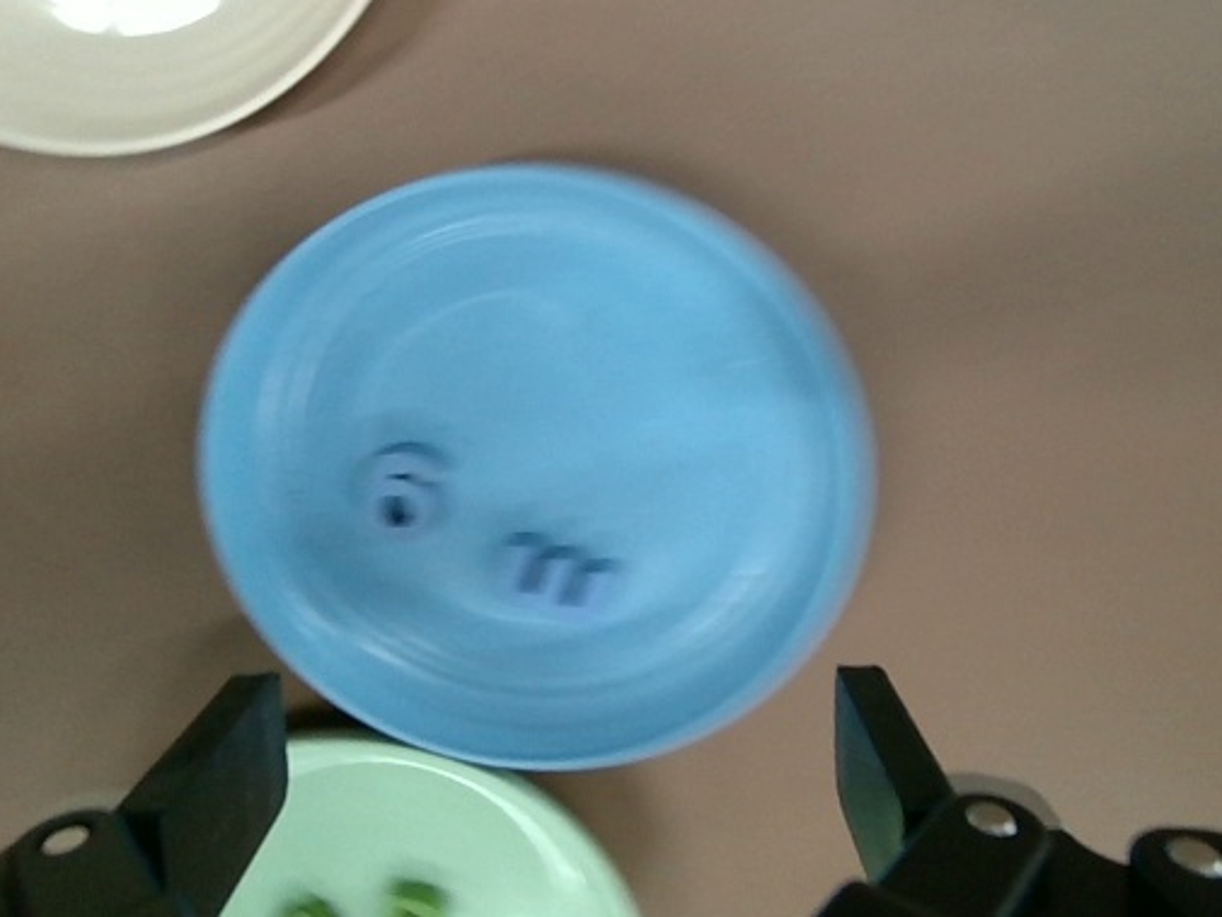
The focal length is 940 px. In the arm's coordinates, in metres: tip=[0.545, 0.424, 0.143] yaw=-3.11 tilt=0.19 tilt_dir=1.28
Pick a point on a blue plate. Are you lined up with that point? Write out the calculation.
Blue plate: pixel (538, 451)
Spot straight below the gripper: (610, 405)
Gap right in the image ≈ -0.023 m
Gap up in the image ≈ -0.015 m
Image right, in the arm's axes = (cos(yaw), sin(yaw)) = (cos(-3.11), sin(-3.11)) = (-1.000, -0.032)
Image up, in the arm's axes = (-sin(yaw), cos(yaw)) = (0.032, -1.000)
Move = gap right · image right + gap up · image up = -0.023 · (-1.000, -0.032) + (-0.015) · (0.032, -1.000) = (0.023, 0.016) m
Goal = tip + move = (0.545, 0.424) + (0.023, 0.016) = (0.568, 0.440) m
Distance to move = √(0.023² + 0.016²) = 0.028 m
Lined up (within 0.02 m)? 0.028 ≥ 0.02, so no
